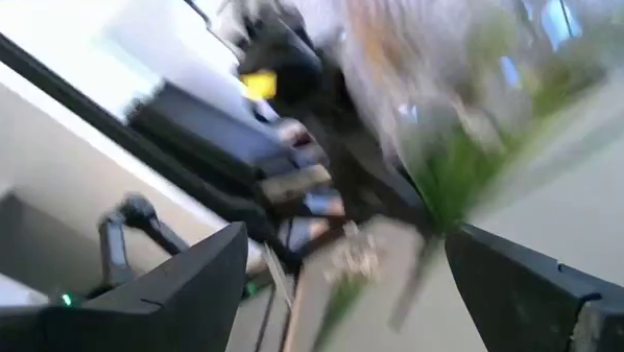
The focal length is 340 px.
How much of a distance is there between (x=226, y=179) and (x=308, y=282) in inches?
112.00

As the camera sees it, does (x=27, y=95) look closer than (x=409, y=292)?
No

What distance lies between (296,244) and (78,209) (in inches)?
130.70

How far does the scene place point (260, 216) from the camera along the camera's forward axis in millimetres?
763

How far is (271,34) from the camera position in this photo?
0.271m

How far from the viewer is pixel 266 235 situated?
0.788 metres

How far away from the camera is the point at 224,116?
12.148ft

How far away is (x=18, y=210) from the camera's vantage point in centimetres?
333.6

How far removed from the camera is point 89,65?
134.04 inches

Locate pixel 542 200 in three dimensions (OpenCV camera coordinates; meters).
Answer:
(0.305, 0.032, 0.437)

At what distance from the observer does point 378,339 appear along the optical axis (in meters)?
0.499

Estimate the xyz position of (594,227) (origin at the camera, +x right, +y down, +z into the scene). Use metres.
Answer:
(0.315, 0.057, 0.365)

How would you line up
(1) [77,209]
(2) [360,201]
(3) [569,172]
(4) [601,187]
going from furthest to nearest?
1. (1) [77,209]
2. (3) [569,172]
3. (4) [601,187]
4. (2) [360,201]

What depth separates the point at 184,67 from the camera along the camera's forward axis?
355.1 centimetres

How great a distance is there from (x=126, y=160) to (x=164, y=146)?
0.349m

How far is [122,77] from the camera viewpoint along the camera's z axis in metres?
3.517

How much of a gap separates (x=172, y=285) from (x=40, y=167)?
12.861 ft

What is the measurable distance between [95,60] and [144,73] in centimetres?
46.0

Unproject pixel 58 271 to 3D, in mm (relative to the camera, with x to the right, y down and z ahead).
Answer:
(-2715, 1020, 3664)

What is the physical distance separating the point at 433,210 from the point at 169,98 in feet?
12.111

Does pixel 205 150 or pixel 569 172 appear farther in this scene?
pixel 205 150

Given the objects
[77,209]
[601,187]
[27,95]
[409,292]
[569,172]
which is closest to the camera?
[601,187]
